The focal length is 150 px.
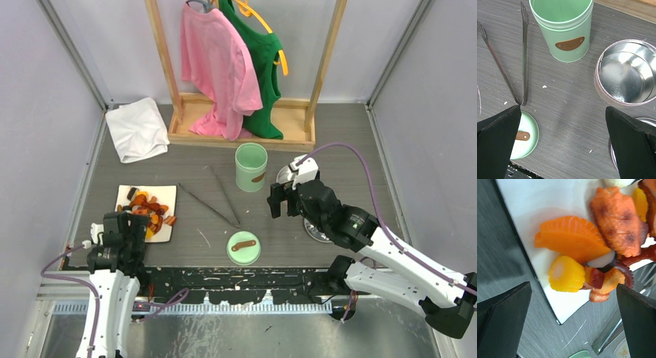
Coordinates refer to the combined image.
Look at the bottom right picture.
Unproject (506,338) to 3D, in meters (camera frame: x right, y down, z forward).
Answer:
(-0.040, 0.047, 0.099)

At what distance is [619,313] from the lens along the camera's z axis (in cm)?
34.9

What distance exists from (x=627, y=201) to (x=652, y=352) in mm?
115

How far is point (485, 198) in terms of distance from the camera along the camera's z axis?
11.1 cm

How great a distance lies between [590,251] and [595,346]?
0.31 metres

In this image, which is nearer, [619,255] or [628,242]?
[628,242]

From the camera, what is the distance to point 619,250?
14.7 centimetres

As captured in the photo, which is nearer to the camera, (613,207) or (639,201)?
(613,207)

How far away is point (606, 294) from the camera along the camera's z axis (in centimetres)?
21.4

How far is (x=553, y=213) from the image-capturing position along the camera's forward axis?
13.1 cm

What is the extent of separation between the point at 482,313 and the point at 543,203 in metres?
0.09

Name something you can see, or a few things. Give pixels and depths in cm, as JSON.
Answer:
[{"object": "white plate", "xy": [527, 201], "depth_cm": 11.5}, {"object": "food", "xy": [605, 235], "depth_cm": 14.3}]

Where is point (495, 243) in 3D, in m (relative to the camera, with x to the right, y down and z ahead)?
(-0.061, -0.022, 0.130)

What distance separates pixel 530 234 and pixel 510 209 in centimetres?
2.4

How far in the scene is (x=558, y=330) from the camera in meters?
0.25

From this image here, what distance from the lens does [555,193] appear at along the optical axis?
124mm

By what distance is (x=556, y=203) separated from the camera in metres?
0.13

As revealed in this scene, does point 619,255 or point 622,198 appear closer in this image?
point 622,198
